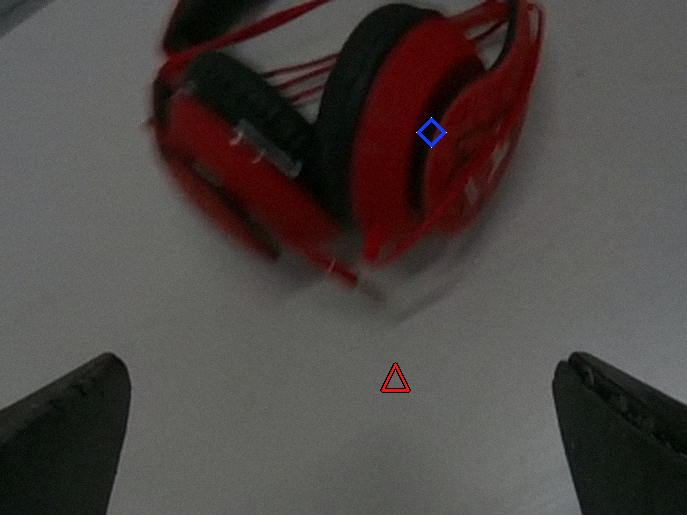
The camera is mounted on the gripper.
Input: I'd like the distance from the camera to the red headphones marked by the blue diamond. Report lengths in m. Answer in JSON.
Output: {"answer_m": 0.233}
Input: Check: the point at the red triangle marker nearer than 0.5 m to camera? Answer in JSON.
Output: {"answer": true}
